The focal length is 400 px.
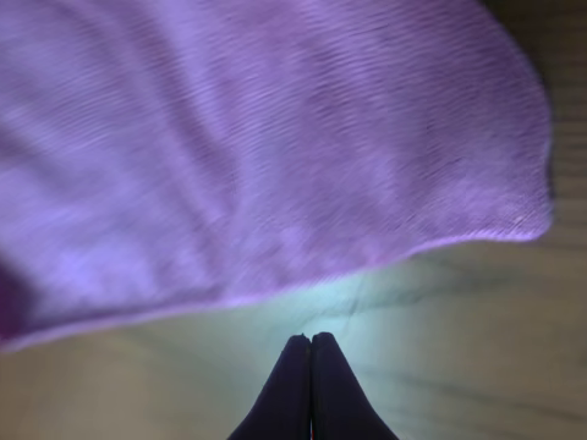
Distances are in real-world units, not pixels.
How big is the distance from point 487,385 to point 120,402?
213 mm

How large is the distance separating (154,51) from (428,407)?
0.20 m

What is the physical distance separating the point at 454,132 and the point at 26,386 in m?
0.31

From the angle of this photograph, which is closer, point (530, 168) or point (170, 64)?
point (530, 168)

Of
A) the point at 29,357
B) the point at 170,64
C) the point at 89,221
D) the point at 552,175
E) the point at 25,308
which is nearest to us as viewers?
the point at 552,175

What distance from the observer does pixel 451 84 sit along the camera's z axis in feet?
0.43

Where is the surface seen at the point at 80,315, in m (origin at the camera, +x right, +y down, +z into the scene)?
(-0.121, 0.054, 0.228)

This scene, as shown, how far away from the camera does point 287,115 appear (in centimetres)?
15.1

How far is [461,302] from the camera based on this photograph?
0.16 metres

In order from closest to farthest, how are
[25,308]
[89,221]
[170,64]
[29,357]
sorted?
[170,64], [89,221], [25,308], [29,357]

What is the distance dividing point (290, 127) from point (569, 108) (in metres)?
0.09

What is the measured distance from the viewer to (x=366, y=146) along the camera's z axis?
147 mm

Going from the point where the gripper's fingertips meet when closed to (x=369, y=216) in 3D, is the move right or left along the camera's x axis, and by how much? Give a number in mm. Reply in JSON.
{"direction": "right", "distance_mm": 28}

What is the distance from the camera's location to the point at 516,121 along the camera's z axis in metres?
0.13

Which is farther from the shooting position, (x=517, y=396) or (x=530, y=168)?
(x=517, y=396)

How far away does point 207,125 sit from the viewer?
6.37 inches

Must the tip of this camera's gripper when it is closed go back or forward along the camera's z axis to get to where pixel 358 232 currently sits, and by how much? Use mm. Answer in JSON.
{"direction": "forward", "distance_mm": 66}

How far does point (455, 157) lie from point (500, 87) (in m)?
0.03

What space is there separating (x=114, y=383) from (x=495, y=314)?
21.9cm

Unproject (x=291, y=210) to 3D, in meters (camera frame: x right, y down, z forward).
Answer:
(-0.001, -0.004, 0.166)

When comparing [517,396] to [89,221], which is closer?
[517,396]

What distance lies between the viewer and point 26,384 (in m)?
0.27

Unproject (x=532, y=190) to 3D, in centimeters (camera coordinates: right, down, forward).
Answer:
(8.4, -1.1, 13.7)

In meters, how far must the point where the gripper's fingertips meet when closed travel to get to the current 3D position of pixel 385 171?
0.08

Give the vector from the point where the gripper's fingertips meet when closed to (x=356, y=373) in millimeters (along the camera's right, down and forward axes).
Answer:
(28, 39, 94)

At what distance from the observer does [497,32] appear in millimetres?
122

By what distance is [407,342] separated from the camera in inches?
6.88
